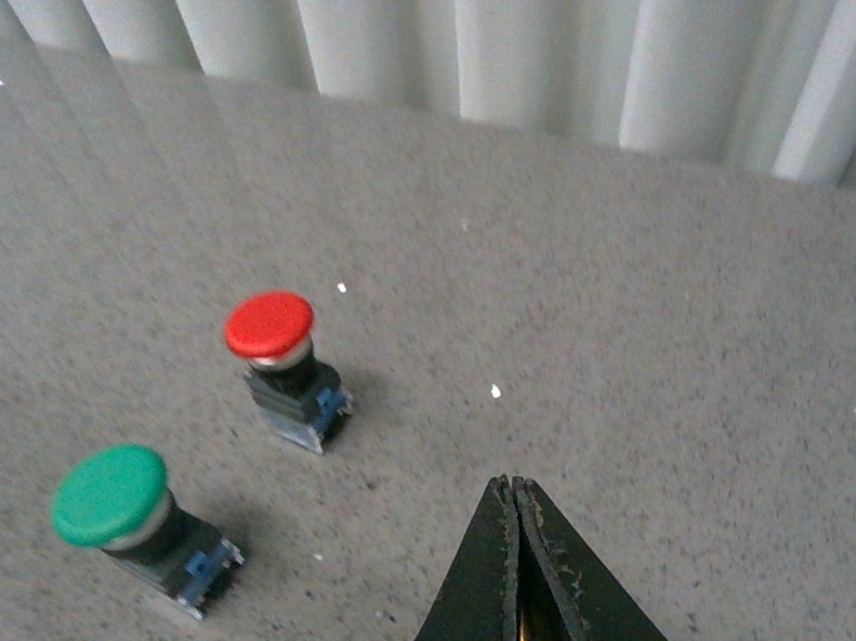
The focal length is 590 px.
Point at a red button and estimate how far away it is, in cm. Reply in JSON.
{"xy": [269, 322], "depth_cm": 24.7}
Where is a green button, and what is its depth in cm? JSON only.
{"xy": [107, 496], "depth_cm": 19.9}
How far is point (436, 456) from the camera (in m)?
0.292
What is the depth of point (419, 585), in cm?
25.0
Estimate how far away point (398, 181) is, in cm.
46.0
